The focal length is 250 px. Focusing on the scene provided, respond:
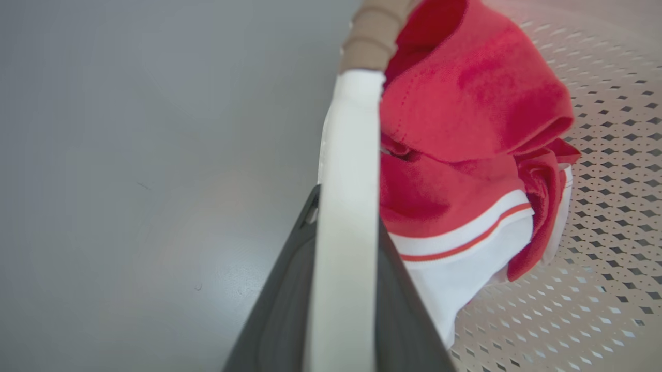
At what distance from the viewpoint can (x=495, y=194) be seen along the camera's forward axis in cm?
11.9

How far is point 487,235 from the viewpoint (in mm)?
115

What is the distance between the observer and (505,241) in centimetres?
12.3

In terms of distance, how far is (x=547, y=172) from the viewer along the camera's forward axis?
0.525 feet

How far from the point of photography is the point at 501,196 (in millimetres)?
120

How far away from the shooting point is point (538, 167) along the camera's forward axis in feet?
0.52
